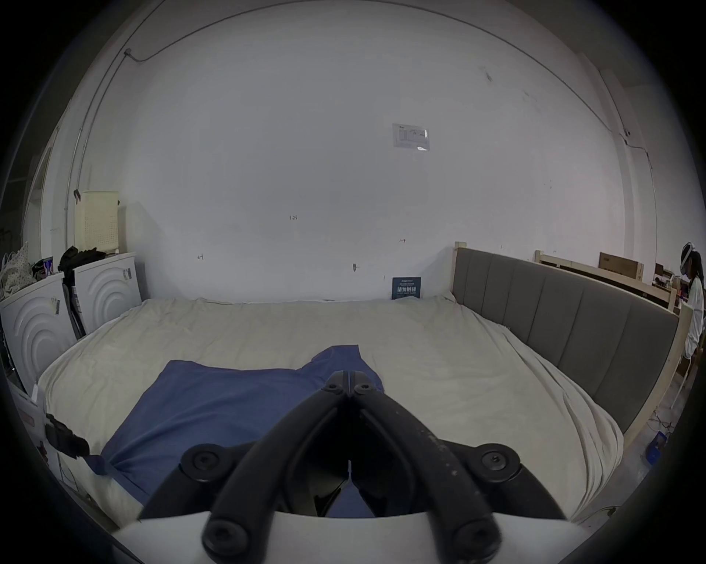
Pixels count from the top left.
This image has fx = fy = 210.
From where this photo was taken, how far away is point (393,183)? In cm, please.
Approx. 106.7 cm
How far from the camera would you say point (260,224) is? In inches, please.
Approx. 42.2 in
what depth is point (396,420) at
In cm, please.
Approx. 6.3 cm
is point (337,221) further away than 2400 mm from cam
No
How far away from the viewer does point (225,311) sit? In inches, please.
Approx. 36.3 in
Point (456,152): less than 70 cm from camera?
No
